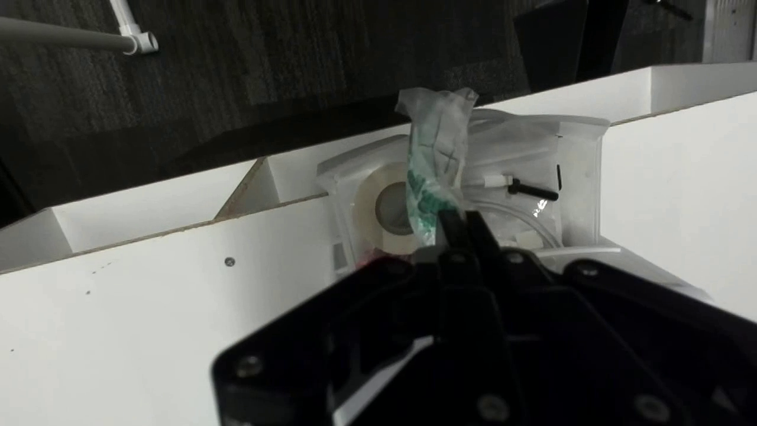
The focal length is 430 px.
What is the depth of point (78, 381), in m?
0.35
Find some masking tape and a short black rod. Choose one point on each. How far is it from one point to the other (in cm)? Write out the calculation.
Masking tape: at (368, 207), depth ≈ 25.2 cm
Short black rod: at (535, 190), depth ≈ 27.7 cm
Difference across the image ≈ 10.7 cm
Depth difference = 27.7 − 25.2 = 2.5 cm
Total distance = √(difference across the image² + depth difference²) = √(10.7² + 2.5²) = 11.0 cm
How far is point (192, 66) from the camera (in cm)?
101.8
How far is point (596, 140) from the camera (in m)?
0.24
